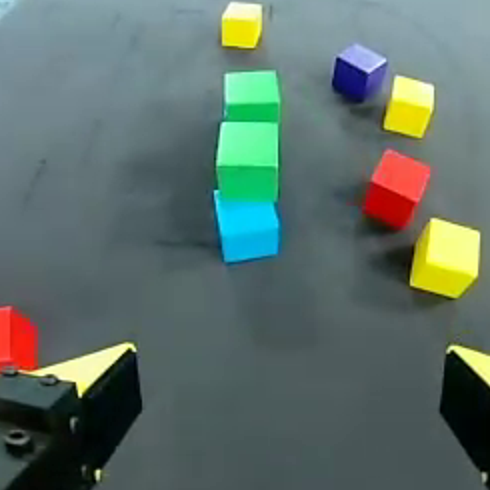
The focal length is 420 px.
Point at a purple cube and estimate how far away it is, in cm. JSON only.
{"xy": [361, 69], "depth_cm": 30.2}
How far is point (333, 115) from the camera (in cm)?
31.3
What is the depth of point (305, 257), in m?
0.240
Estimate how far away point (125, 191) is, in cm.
25.9
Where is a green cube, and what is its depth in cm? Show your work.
Location: (245, 145)
Opposite edges: (248, 123), (248, 201)
Size in the image = 201 - 123 = 78 px
True size: about 4.0 cm
Depth = focal length * true size / size in the image = 420 * 4.0 / 78 = 21.5 cm
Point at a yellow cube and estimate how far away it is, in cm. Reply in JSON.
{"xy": [445, 259], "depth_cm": 21.0}
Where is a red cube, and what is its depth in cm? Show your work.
Location: (397, 189)
Opposite edges: (379, 221), (411, 158)
Size in the image = sqrt((411 - 379)^2 + (221 - 158)^2) = 71 px
True size: about 4.3 cm
Depth = focal length * true size / size in the image = 420 * 4.3 / 71 = 25.4 cm
